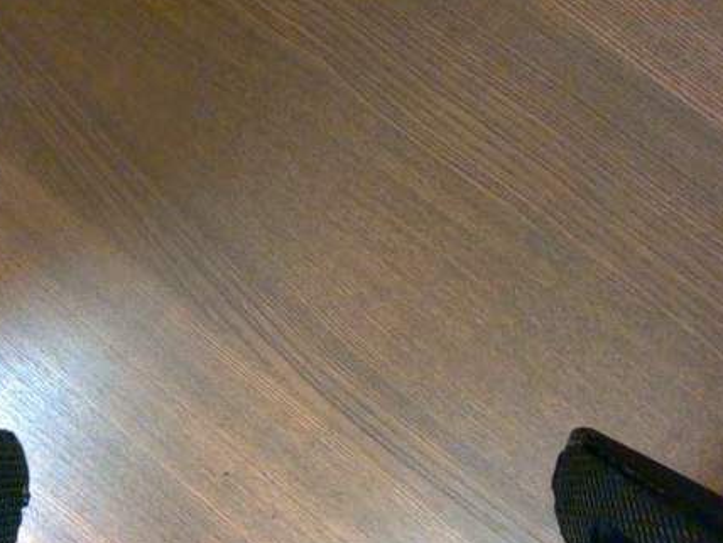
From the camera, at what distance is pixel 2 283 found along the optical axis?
0.368 metres

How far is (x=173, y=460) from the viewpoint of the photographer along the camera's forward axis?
36.5 centimetres

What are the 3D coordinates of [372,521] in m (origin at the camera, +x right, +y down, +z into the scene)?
(0.006, 0.161, 0.357)

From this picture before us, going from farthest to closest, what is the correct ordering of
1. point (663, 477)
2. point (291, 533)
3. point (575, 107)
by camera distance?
point (291, 533), point (575, 107), point (663, 477)

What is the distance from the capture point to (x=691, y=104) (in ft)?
1.089

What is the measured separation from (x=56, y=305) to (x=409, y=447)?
0.852 ft

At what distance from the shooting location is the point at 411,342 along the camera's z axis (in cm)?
34.9

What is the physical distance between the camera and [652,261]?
0.337m

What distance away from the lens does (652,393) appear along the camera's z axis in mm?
341

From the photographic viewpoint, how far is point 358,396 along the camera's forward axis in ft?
1.160

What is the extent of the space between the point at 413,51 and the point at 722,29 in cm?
17.2

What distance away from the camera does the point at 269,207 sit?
35.2 centimetres

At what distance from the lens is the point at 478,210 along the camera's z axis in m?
0.343

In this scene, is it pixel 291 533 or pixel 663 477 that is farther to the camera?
pixel 291 533

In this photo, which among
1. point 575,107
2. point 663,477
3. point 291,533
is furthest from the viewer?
point 291,533

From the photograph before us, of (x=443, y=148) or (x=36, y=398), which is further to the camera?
(x=36, y=398)

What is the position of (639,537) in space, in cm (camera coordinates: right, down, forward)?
(3.7, 3.6, 7.9)

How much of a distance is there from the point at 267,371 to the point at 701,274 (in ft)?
0.869

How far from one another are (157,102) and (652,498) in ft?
1.175

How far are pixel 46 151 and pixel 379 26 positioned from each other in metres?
0.242

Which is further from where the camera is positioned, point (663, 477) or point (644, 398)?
point (644, 398)

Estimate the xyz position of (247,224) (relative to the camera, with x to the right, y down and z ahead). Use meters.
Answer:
(-0.075, -0.031, 0.353)

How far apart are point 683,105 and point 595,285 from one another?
11.3 cm
